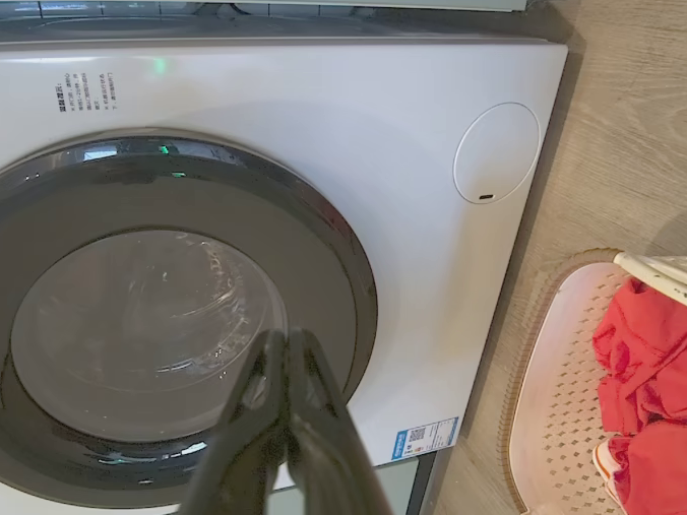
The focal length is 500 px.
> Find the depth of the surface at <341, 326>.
The distance between the lens and the surface at <341, 326> is 568 mm.
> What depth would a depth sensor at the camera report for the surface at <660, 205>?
In camera coordinates, the surface at <660, 205> has a depth of 508 mm.
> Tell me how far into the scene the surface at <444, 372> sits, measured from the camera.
The distance from the camera to the surface at <444, 372> is 727 mm.
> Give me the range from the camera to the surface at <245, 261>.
In camera coordinates, the surface at <245, 261> has a depth of 523 mm.
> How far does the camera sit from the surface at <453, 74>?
From the lens, the surface at <453, 74> is about 513 mm away.
